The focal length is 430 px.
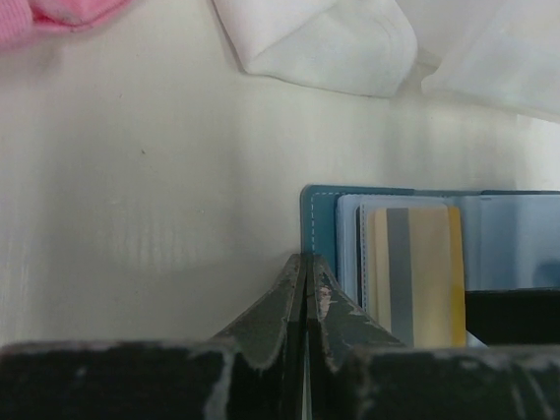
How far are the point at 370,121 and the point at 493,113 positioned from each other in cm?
9.3

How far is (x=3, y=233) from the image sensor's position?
0.354ft

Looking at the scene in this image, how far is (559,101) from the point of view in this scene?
7.56 inches

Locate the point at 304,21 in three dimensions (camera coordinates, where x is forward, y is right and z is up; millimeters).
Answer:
(141, 8, 63)

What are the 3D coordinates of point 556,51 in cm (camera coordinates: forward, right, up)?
(16.7, 11.5, 6.6)

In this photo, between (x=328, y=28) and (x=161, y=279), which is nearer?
(x=161, y=279)

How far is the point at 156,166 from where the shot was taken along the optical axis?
0.419 ft

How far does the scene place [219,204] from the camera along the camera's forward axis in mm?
138

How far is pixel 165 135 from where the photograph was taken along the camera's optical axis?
0.130 metres

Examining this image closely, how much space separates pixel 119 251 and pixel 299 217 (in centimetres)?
6.1

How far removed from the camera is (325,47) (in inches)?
5.94

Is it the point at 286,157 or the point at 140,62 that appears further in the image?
the point at 286,157

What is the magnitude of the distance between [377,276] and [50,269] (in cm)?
10.5

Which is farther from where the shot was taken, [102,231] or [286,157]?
[286,157]

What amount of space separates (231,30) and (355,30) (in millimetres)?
48

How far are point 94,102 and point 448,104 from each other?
0.517 ft

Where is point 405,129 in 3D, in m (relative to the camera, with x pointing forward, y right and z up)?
(0.185, 0.056, 0.036)

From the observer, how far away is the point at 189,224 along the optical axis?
0.132m

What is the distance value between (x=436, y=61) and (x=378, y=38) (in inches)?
0.96

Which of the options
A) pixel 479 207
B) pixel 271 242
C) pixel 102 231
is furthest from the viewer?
pixel 479 207

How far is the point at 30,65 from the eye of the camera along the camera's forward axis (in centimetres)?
11.2

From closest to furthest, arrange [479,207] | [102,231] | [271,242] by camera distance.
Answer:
[102,231] → [271,242] → [479,207]

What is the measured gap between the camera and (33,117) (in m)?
0.112
